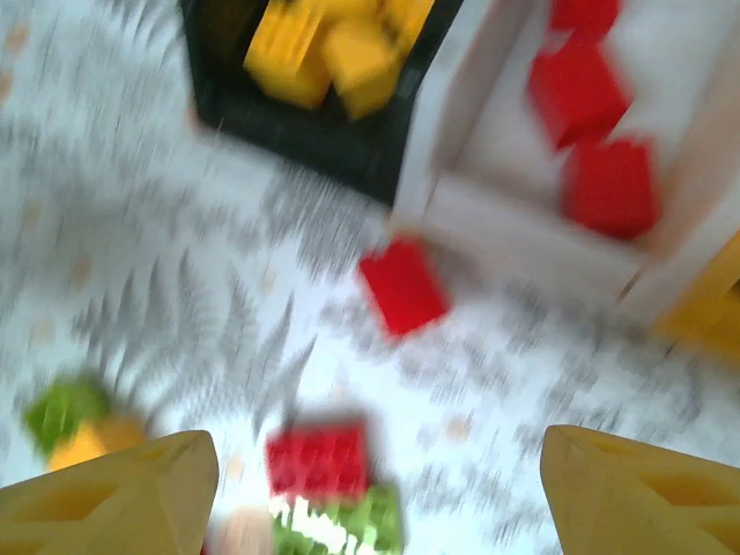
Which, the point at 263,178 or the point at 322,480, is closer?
the point at 322,480

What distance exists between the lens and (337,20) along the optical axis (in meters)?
0.231

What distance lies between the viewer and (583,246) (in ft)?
0.603

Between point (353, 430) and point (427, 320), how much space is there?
66 millimetres

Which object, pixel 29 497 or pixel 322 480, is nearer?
pixel 29 497

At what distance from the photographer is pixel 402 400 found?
23.1 cm

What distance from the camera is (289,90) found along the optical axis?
249mm

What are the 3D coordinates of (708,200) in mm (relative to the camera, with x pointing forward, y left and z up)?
(157, -118, 27)

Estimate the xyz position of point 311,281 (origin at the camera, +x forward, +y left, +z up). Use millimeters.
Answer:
(250, 34, -2)

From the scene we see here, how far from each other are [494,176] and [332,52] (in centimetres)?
10.5

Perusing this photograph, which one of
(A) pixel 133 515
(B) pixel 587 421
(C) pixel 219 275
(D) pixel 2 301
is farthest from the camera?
(D) pixel 2 301

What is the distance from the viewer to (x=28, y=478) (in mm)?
264

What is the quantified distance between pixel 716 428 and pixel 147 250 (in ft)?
1.026

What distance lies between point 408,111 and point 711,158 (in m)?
0.120

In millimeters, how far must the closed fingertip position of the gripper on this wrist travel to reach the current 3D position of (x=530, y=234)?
129

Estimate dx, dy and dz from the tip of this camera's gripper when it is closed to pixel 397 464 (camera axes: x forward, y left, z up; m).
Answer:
(0.133, -0.011, -0.058)

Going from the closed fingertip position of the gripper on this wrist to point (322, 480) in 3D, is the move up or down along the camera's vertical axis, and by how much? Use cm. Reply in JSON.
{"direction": "down", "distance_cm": 6.2}

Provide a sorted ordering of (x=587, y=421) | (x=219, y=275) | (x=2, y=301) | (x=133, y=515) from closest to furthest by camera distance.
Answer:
(x=133, y=515) < (x=587, y=421) < (x=219, y=275) < (x=2, y=301)

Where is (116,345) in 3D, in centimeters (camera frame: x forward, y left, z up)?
(26.7, 15.3, -4.0)

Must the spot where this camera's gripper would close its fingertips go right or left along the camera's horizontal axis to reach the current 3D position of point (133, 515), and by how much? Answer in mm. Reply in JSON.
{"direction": "left", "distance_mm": 35}

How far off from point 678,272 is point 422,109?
0.115 meters

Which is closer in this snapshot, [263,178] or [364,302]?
[364,302]

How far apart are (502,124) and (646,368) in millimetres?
141

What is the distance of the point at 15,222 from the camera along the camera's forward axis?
0.968ft

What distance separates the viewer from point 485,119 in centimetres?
24.2

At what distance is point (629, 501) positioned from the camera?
6.4cm

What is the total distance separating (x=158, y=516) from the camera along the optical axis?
0.231 ft
